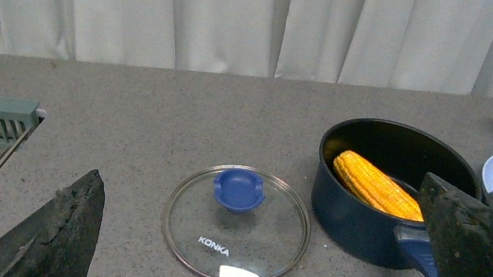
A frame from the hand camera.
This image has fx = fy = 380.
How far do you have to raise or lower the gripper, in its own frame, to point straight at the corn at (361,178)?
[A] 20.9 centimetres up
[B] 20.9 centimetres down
B
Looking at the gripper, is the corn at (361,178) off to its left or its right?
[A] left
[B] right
B
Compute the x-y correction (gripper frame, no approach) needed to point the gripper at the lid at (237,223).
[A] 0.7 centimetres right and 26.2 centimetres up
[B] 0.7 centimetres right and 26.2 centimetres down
B
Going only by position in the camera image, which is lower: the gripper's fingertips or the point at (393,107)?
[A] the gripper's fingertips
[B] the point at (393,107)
A
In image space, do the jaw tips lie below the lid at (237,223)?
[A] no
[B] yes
A
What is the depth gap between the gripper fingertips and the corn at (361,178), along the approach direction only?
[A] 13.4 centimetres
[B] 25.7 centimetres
B
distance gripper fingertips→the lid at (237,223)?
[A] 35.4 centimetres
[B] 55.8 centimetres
A
